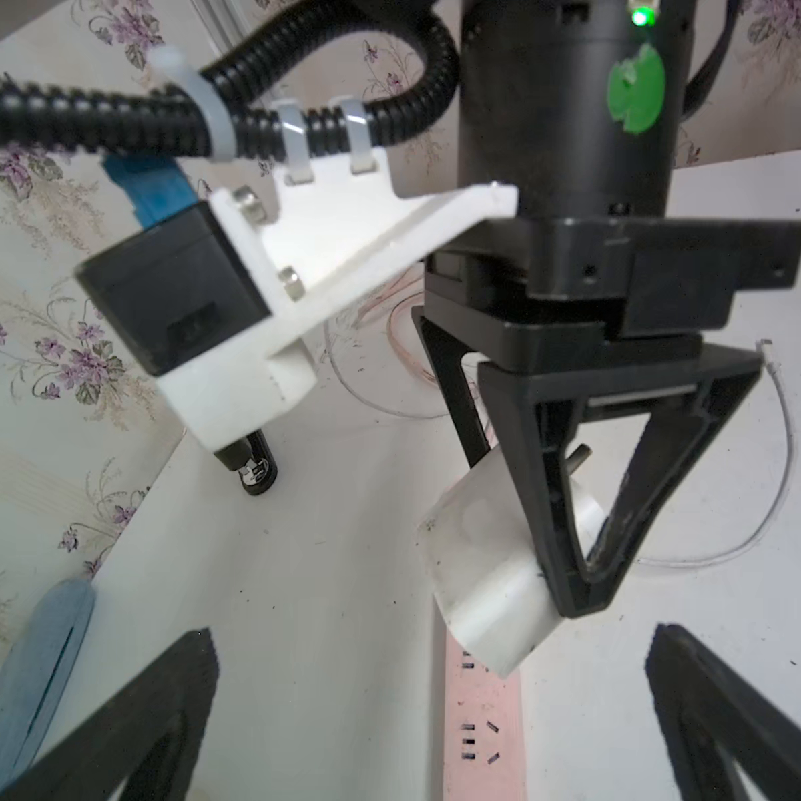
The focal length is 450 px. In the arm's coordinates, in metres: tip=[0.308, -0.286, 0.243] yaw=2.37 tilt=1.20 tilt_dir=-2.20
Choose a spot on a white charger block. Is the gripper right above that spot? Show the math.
White charger block: at (488, 589)
Spot straight below the gripper: (573, 746)
Gap right in the picture ≈ 0.004 m
Gap up in the picture ≈ 0.023 m
Picture right, in the arm's axes = (cos(yaw), sin(yaw)) = (cos(2.37), sin(2.37)) = (-0.717, 0.697)
Picture up, in the arm's axes = (-sin(yaw), cos(yaw)) = (-0.697, -0.717)
Move = gap right × picture right + gap up × picture up = 0.004 × (-0.717, 0.697) + 0.023 × (-0.697, -0.717) = (-0.019, -0.014) m
New position = tip + move = (0.308, -0.286) + (-0.019, -0.014) = (0.289, -0.300) m
Distance to move = √((-0.019)² + (-0.014)²) = 0.024 m
Lined up (within 0.02 m)? 0.024 ≥ 0.02, so no
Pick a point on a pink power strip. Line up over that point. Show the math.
Pink power strip: at (485, 735)
Spot straight below the gripper: (573, 746)
Gap right in the picture ≈ -0.045 m
Gap up in the picture ≈ 0.005 m
Picture right, in the arm's axes = (cos(yaw), sin(yaw)) = (cos(2.37), sin(2.37)) = (-0.717, 0.697)
Picture up, in the arm's axes = (-sin(yaw), cos(yaw)) = (-0.697, -0.717)
Move = gap right × picture right + gap up × picture up = -0.045 × (-0.717, 0.697) + 0.005 × (-0.697, -0.717) = (0.029, -0.035) m
New position = tip + move = (0.308, -0.286) + (0.029, -0.035) = (0.337, -0.321) m
Distance to move = √(0.029² + (-0.035)²) = 0.045 m
Lined up before the move (within 0.02 m)? 0.045 ≥ 0.02, so no
